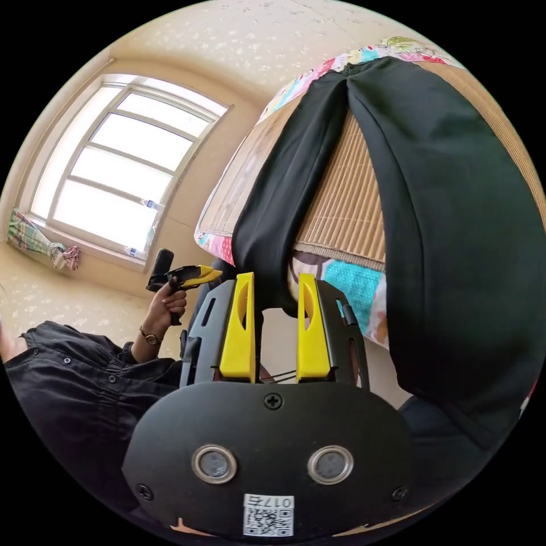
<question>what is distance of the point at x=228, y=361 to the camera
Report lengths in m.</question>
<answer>Approximately 0.062 m.</answer>
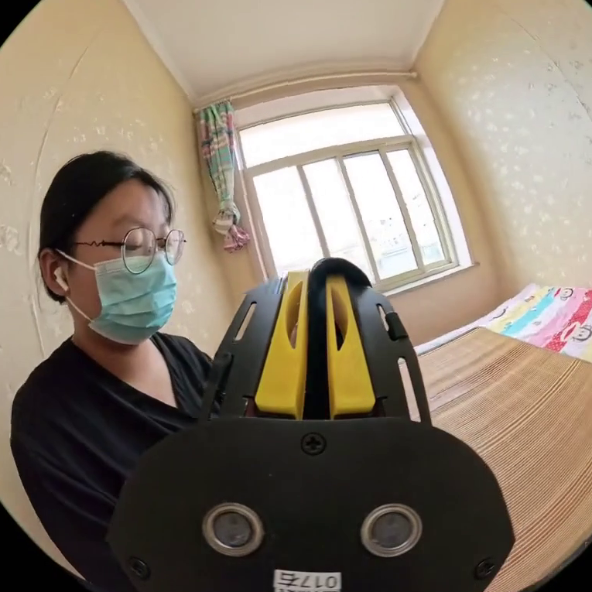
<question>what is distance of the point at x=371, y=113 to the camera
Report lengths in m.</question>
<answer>Approximately 1.604 m.</answer>
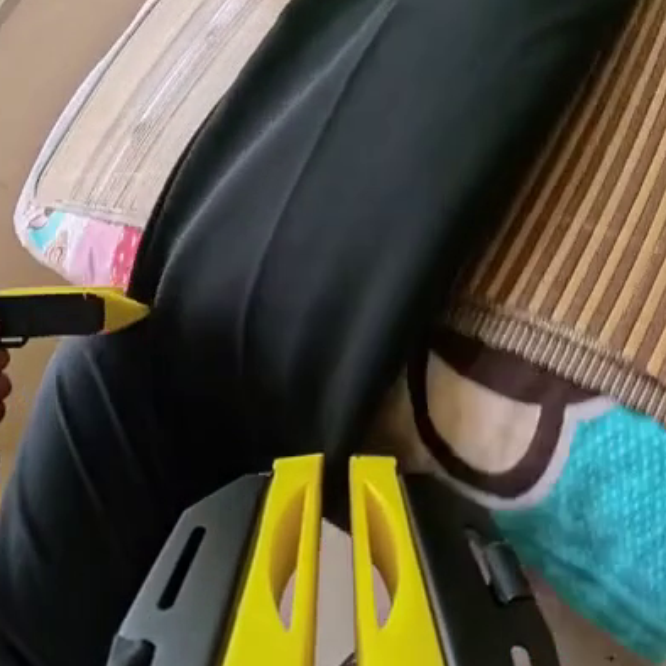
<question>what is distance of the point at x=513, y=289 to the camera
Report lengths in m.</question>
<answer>Approximately 0.146 m.</answer>
